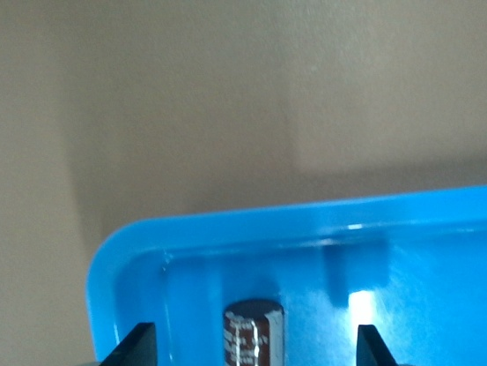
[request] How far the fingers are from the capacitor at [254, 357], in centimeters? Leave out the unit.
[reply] 1.1
